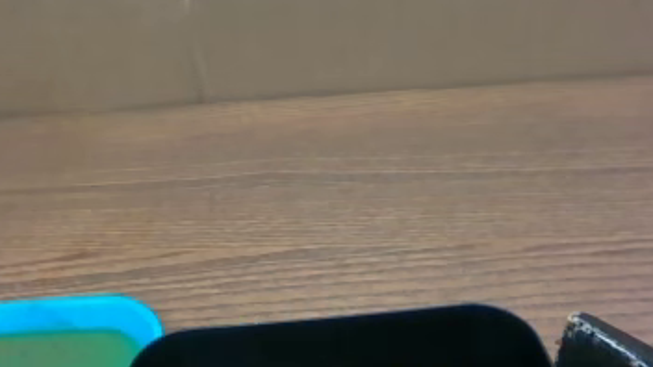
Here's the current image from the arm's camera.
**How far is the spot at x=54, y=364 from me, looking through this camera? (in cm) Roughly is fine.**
34 centimeters

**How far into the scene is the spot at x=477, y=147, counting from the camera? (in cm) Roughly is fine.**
52 centimeters

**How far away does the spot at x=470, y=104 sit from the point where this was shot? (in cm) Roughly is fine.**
59 centimeters

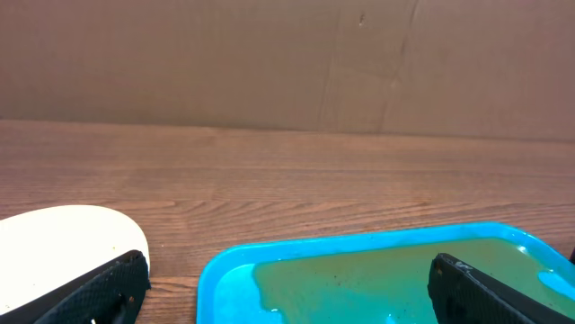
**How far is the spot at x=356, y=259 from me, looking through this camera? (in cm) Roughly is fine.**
32 centimeters

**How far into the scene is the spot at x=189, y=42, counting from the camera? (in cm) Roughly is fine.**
53 centimeters

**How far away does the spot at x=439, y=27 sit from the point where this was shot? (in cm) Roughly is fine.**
56 centimeters

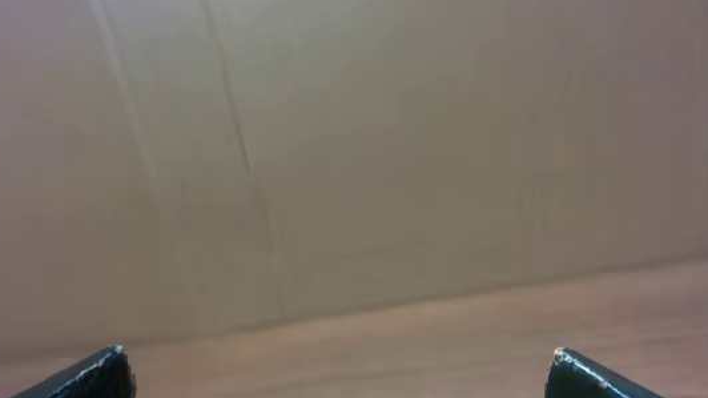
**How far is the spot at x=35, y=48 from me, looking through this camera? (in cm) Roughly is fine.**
58 centimeters

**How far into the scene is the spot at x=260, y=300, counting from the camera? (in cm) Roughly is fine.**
66 centimeters

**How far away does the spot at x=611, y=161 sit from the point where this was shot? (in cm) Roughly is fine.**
59 centimeters

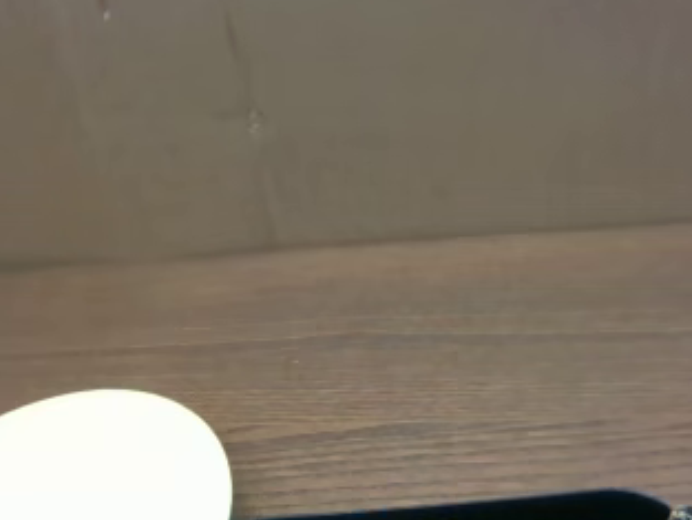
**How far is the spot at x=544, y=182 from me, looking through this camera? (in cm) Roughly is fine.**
60 centimeters

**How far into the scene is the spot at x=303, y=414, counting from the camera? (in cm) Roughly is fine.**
42 centimeters

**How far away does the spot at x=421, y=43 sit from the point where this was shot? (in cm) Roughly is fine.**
56 centimeters

